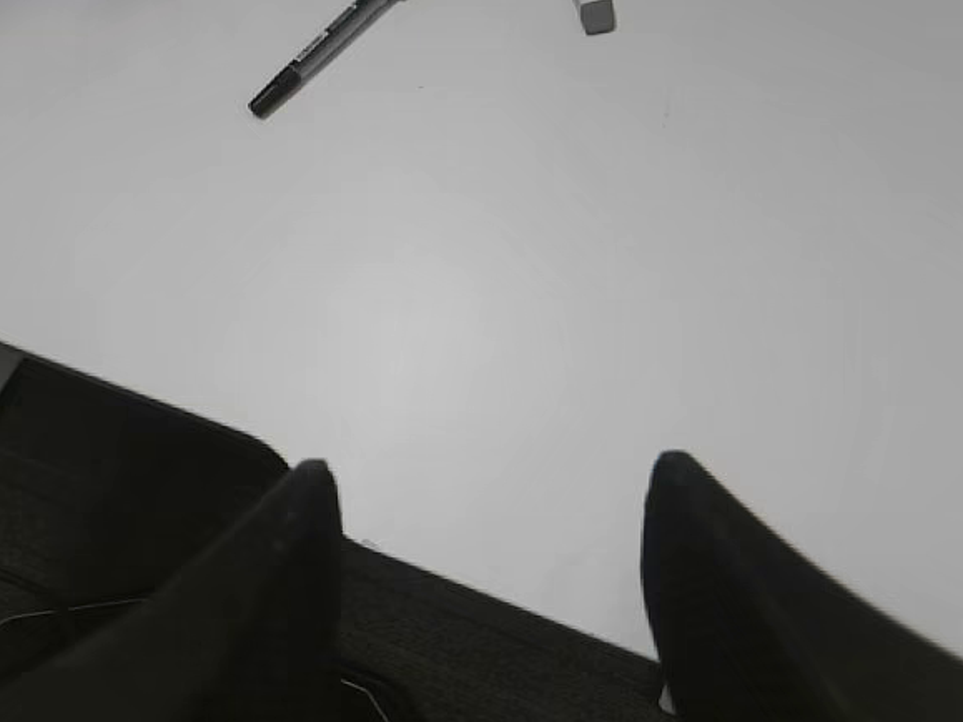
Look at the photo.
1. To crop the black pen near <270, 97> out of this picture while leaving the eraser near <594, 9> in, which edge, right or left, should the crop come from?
left
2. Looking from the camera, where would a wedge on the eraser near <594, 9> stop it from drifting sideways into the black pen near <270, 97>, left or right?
left
